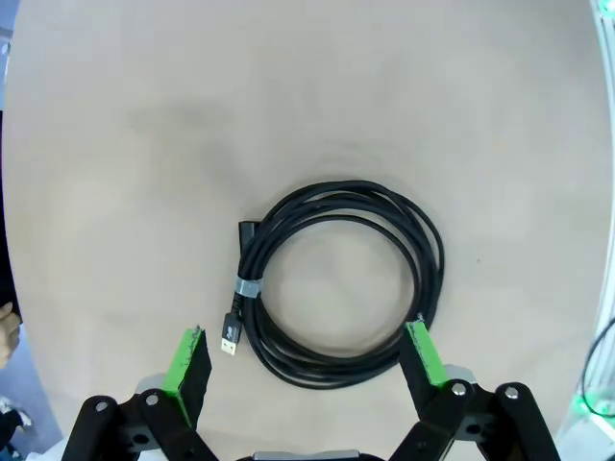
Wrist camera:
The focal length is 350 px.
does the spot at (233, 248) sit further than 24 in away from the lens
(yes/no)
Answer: no
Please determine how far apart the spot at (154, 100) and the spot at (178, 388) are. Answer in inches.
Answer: 8.8 in
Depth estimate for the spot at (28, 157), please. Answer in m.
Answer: 0.257 m
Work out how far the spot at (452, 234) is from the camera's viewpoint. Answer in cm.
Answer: 23.9 cm
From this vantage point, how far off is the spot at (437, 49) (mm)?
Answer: 216 mm
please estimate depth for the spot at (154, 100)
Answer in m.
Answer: 0.239 m
